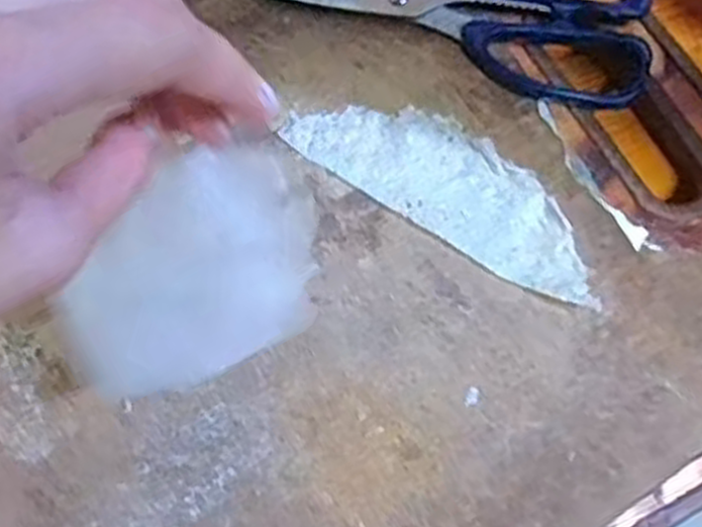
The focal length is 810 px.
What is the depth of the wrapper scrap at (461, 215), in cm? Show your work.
Edges: (290, 113), (600, 304)
Physical size ≈ 14.9 cm
Size in the image = √((600 − 290)² + (304 − 113)²) = 364 px
Distance from the camera = focal length × physical size / size in the image = 810 × 14.9 / 364 = 33.2 cm
